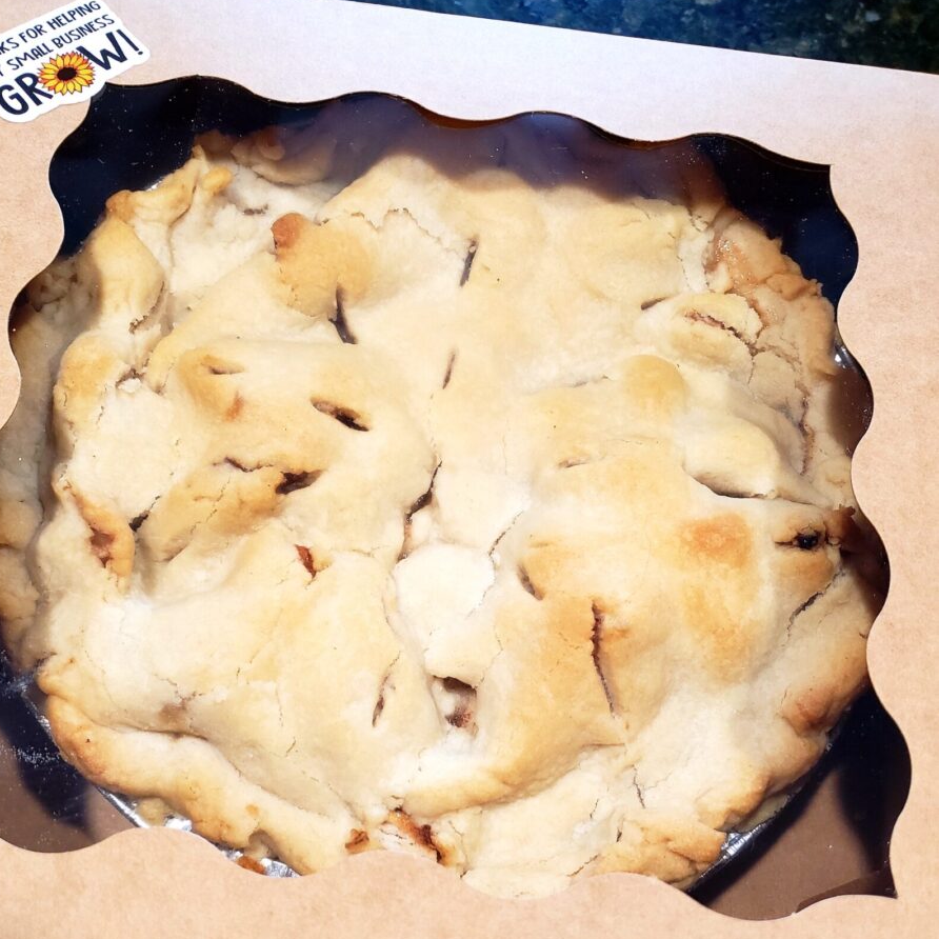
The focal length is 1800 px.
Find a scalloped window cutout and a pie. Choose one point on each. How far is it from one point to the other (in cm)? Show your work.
Scalloped window cutout: at (337, 290), depth ≈ 47.3 cm
Pie: at (433, 504), depth ≈ 45.8 cm
Offset across the image ≈ 6.2 cm
Depth offset = 47.3 − 45.8 = 1.5 cm
Total distance = √(offset across the image² + depth offset²) = √(6.2² + 1.5²) = 6.4 cm
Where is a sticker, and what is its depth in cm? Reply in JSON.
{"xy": [51, 59], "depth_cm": 46.5}
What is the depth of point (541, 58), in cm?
46.8
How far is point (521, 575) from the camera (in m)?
0.44
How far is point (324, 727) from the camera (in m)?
0.43
